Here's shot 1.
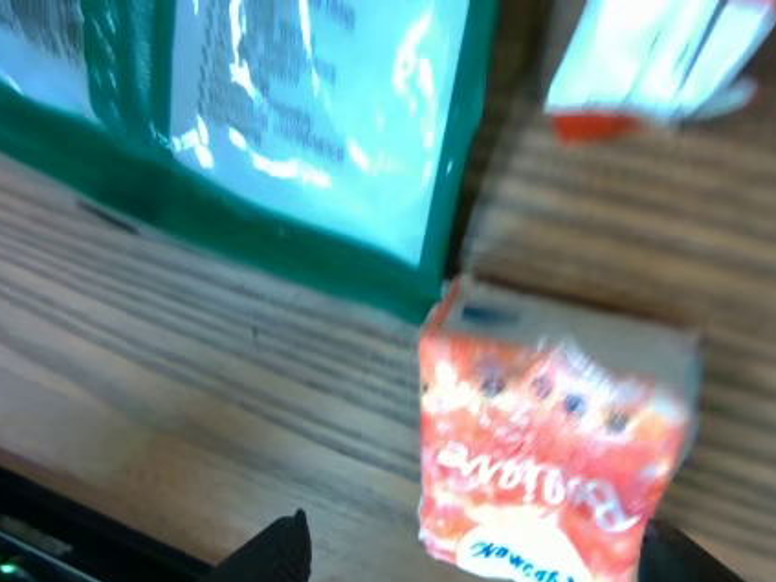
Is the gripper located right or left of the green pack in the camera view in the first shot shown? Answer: right
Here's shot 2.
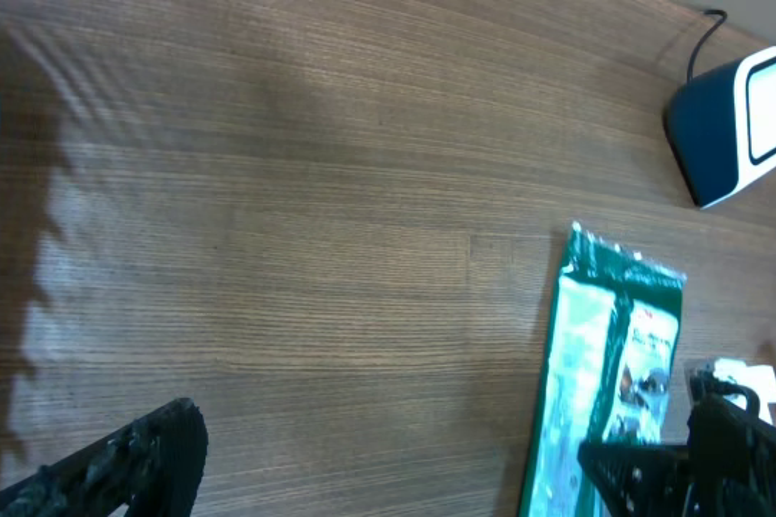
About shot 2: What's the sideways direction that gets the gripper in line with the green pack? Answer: right
